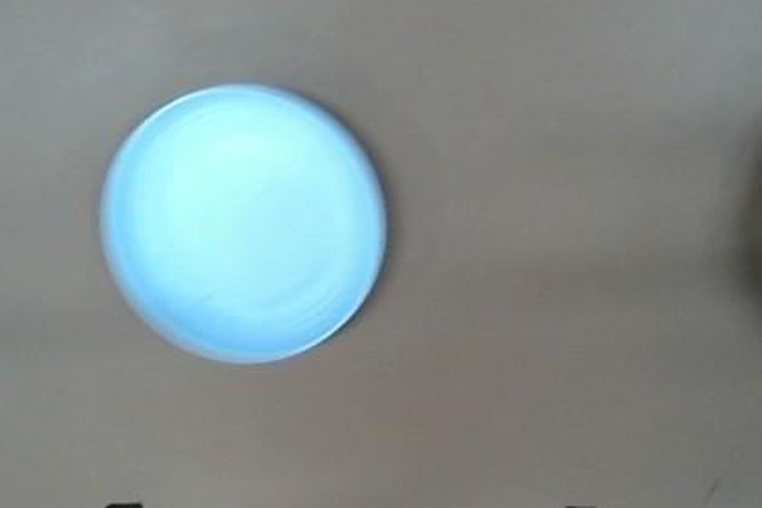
Query: The blue plate located at (243, 207) — how wide is it in reality? A rough figure will do. Spell it out.
Result: twenty centimetres
